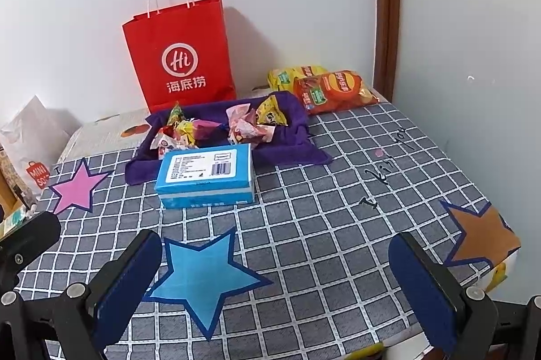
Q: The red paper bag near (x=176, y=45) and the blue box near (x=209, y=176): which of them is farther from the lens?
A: The red paper bag
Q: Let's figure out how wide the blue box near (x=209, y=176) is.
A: 9.8 centimeters
